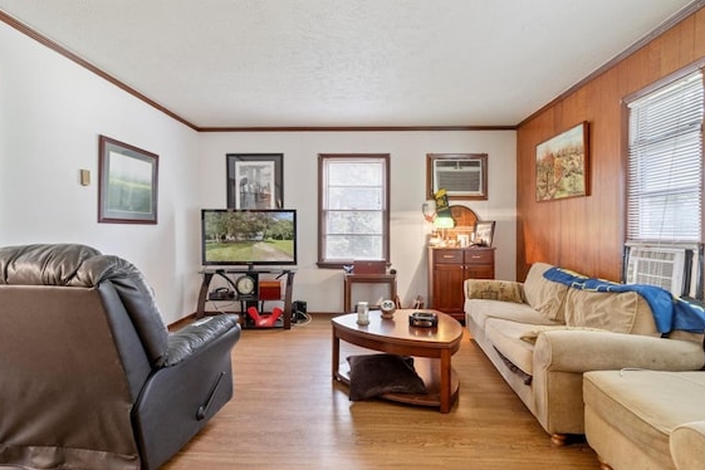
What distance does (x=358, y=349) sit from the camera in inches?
138

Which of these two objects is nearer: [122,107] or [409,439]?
[409,439]

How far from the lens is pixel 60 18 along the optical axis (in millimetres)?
2390

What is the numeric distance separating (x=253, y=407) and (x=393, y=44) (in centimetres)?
275

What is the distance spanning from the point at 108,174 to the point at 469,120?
402 cm

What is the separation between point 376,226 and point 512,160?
2023 mm

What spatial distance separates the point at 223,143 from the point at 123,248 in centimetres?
208

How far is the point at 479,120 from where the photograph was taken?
4583 mm

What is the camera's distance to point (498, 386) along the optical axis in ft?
8.86

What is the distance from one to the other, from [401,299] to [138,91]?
3.86 metres

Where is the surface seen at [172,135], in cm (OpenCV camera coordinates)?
(-216, -119, 432)

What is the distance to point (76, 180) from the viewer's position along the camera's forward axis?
2896mm

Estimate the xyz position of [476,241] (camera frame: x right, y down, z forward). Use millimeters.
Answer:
(1573, 96, 4538)

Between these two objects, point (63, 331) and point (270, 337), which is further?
point (270, 337)

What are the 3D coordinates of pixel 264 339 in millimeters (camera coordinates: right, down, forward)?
(-956, 1145, 3831)

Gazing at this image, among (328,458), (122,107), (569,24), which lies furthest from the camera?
(122,107)

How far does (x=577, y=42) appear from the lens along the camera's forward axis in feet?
8.88

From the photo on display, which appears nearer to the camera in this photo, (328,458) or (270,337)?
(328,458)

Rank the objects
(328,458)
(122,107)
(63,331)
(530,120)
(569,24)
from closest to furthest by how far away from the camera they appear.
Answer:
(63,331) → (328,458) → (569,24) → (122,107) → (530,120)

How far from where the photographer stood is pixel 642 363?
1.87 m

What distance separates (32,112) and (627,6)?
401 centimetres

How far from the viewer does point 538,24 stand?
2.46 metres

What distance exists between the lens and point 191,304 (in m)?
4.70
